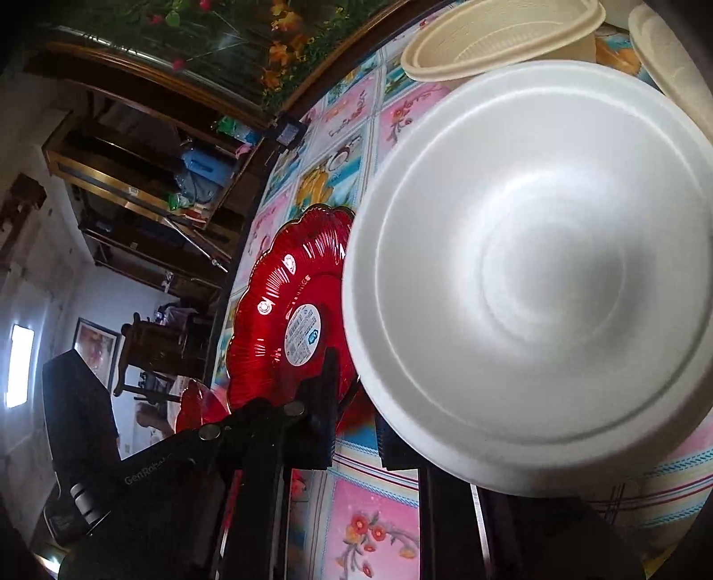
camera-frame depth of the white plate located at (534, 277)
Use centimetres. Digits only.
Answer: 8.5
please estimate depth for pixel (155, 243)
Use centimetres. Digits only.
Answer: 287.9
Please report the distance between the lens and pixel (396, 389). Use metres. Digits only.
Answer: 0.072
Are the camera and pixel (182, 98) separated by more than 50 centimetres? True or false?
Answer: True
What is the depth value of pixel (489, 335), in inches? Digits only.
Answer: 3.5
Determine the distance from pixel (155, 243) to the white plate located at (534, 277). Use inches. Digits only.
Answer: 153.7
